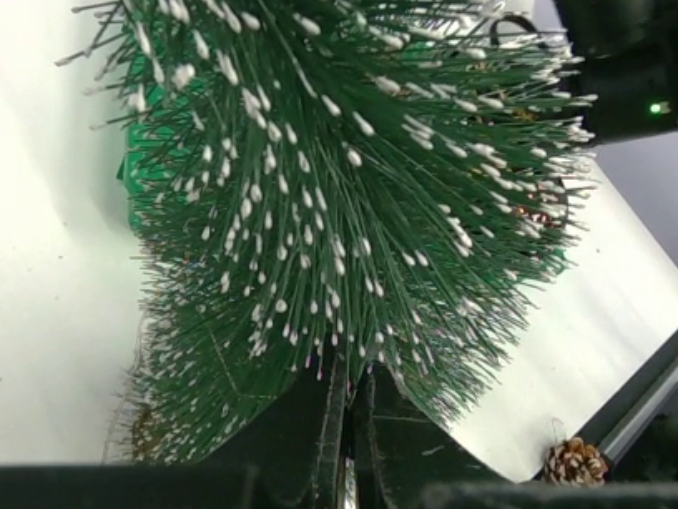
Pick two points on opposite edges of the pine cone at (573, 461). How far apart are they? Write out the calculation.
True size ≈ 4.5 cm
Edges: (546, 460), (605, 463)
Size in pixels = √((605 − 546)² + (463 − 460)²) = 59 px
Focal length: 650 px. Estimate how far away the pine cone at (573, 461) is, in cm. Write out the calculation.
Distance = focal length × true size ÷ size in pixels = 650 × 4.5 ÷ 59 = 49.6 cm
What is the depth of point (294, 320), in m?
0.140
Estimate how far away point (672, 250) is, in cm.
83.8
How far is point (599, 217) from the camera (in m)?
0.764
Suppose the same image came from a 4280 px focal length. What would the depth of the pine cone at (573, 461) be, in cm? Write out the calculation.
Distance = focal length × true size ÷ size in pixels = 4280 × 4.5 ÷ 59 = 326.4 cm
